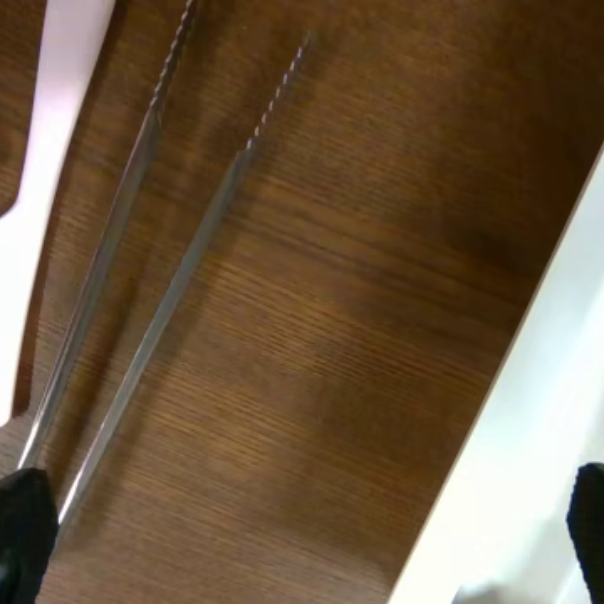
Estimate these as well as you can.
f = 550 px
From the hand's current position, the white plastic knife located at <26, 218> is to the left.
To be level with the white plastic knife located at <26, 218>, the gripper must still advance 11.7 centimetres.
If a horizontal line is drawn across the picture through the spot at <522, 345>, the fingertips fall below it.
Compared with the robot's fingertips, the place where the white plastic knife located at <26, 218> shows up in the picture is higher.
